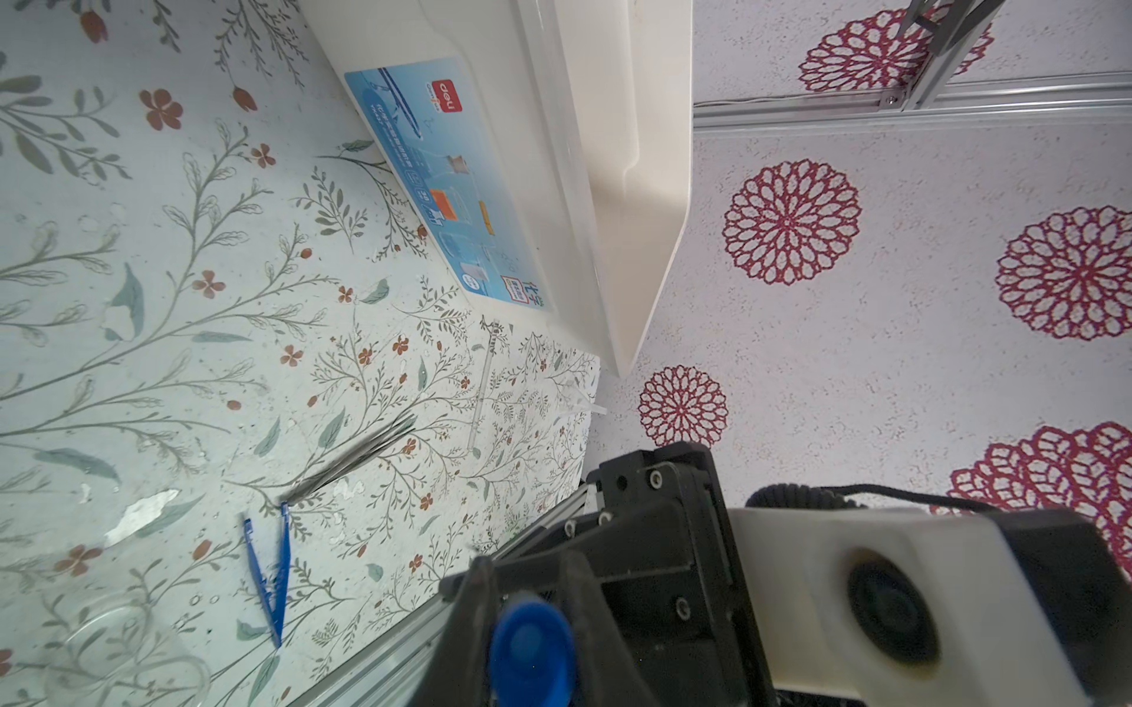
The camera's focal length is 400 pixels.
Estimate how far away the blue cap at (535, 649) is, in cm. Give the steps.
True size ~ 1.4 cm
Endpoints: (490, 649), (574, 649)
Apparent size = 574 - 490 = 84 px
Depth = focal length * true size / apparent size = 400 * 1.4 / 84 = 6.7 cm
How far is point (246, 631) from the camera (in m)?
0.277
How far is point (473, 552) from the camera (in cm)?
52.0
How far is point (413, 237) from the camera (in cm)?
33.6
